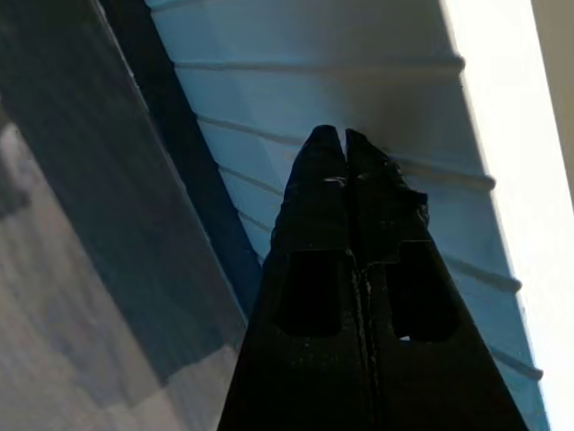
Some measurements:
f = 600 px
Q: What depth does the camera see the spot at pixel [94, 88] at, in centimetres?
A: 44.3
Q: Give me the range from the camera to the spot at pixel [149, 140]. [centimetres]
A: 47.0
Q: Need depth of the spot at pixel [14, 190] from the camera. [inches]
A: 17.2
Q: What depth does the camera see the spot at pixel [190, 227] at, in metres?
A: 0.505
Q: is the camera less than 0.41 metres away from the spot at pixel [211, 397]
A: No
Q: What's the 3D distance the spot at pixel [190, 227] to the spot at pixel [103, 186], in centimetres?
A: 8.1
